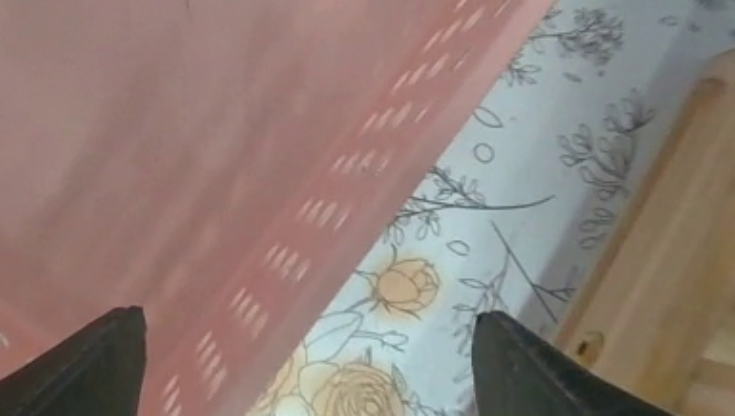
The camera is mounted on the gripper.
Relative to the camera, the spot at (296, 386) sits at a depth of 9.8 in.
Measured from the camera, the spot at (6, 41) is 9.1 in away.
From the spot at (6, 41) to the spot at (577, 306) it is 7.5 in.
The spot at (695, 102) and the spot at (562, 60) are 1.8 in apart.
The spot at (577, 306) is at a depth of 10.3 in.
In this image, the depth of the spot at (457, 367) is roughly 10.2 in.
